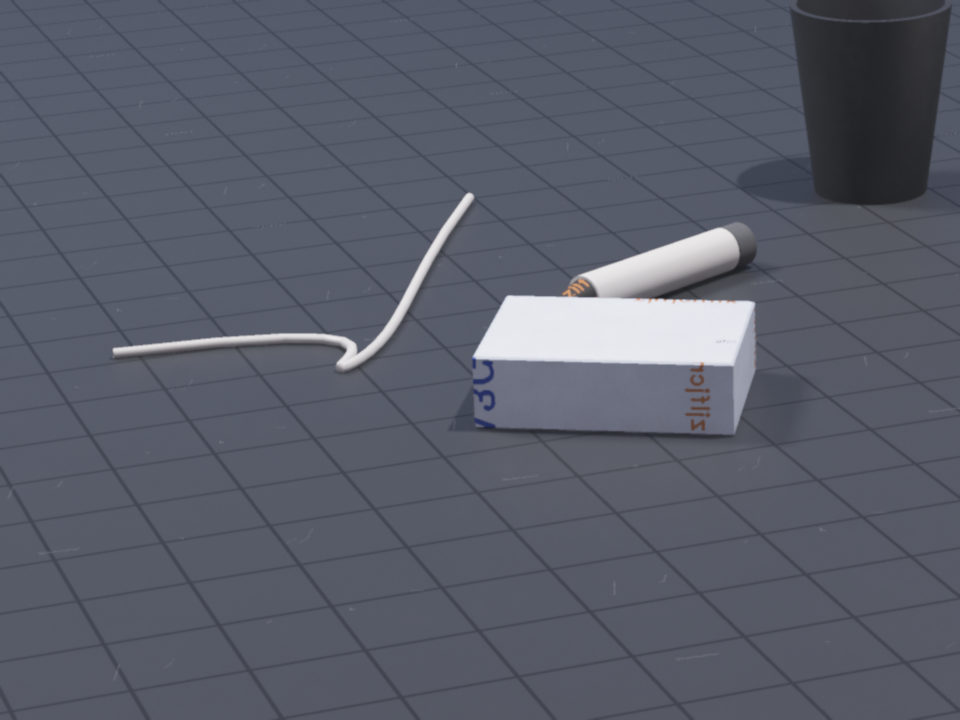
The cup near [870, 94] is at a depth of 1.49 m.
From the viewpoint of this photo, the box near [615, 365] is 1.25 m away.
In camera coordinates, the marker near [669, 266] has a depth of 1.40 m.
The camera sees the point at [94, 618] at a depth of 1.12 m.
In this photo, of the point at [418, 221] and the point at [607, 318], the one closer to the camera is the point at [607, 318].
Judging by eye, the point at [609, 273] is 1.38 m from the camera.
